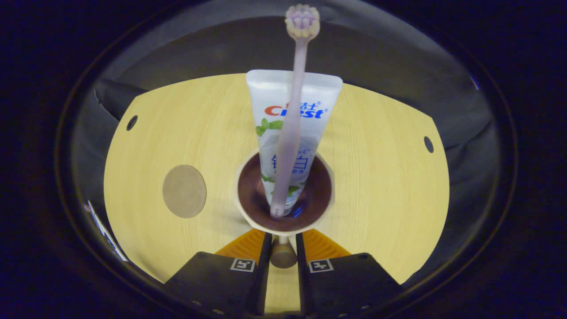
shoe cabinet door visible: False.
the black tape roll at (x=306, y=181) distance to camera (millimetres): Not in frame.
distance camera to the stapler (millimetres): No stapler in view.
round brown coaster position in the image: (x=184, y=191)
estimated depth of the surface at (x=374, y=89) (millimetres): 300
distance camera to the wooden desktop at (x=376, y=177) (millimetres): 250
